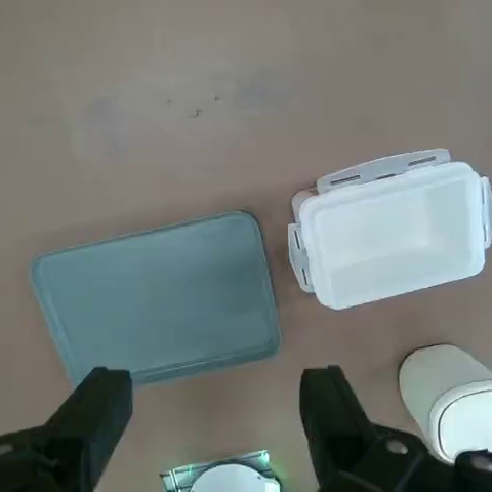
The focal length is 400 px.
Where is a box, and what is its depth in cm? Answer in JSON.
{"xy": [392, 239], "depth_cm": 61.6}
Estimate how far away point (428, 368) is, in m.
0.625
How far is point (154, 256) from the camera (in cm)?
60.1
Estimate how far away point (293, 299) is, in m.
0.639
